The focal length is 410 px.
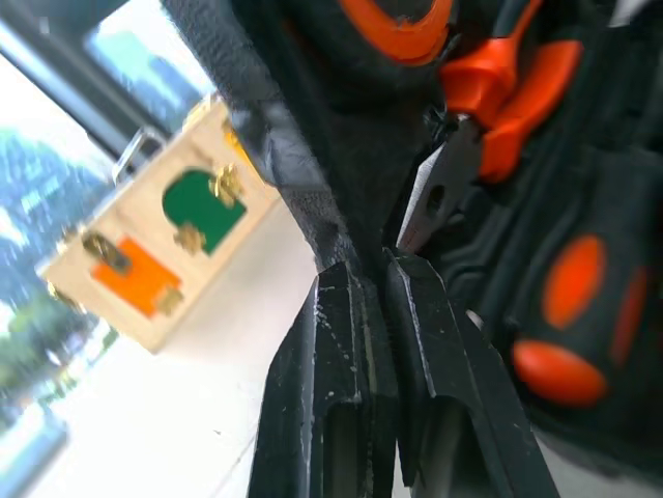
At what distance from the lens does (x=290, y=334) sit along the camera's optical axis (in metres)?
0.067

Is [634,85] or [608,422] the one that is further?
[634,85]

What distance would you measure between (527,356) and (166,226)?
31.4cm

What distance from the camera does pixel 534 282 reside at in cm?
12.2

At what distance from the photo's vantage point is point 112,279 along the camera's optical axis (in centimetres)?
32.5

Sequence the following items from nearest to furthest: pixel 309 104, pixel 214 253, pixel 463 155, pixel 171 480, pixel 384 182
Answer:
pixel 309 104
pixel 384 182
pixel 463 155
pixel 171 480
pixel 214 253

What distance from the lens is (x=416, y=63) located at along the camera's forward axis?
0.092m

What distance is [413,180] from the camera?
0.113 m

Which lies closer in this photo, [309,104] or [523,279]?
[309,104]

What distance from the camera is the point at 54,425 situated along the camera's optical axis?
1.126 ft

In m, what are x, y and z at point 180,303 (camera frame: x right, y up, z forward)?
(-0.131, -0.046, 0.354)

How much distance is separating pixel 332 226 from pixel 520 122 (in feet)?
0.285

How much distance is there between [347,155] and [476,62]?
5.8 centimetres

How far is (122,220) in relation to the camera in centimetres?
33.2

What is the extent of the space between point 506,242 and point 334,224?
0.234 feet

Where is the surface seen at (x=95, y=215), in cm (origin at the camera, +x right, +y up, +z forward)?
(-19.0, 2.8, 32.7)

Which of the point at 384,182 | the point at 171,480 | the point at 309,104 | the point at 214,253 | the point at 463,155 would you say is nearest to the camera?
the point at 309,104

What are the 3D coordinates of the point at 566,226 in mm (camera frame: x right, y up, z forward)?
(74, 8, 129)

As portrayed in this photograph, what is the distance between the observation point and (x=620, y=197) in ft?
0.412

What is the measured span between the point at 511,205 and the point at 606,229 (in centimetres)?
3.0

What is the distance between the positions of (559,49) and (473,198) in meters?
0.070

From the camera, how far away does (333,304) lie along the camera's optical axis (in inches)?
2.70

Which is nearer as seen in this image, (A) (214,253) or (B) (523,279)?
(B) (523,279)
